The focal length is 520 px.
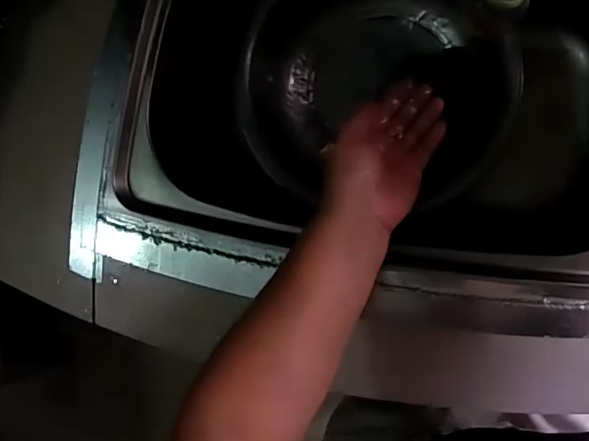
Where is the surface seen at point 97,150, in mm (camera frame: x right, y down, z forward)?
(-214, -60, 524)

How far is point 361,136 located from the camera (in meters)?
0.40

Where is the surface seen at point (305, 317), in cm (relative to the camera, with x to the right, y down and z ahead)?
(0.5, 6.5, 34.8)

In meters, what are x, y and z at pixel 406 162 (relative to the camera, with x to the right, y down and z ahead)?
(0.093, -0.049, 0.424)

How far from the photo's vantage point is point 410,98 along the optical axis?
17.11 inches

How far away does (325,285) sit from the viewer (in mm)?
359

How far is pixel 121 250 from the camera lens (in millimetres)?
518

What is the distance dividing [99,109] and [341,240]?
31.5 centimetres

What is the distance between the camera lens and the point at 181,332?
0.51 m

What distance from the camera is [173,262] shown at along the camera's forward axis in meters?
0.50

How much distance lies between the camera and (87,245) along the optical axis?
531mm

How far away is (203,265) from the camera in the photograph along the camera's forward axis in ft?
1.63

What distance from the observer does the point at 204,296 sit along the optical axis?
0.50 meters
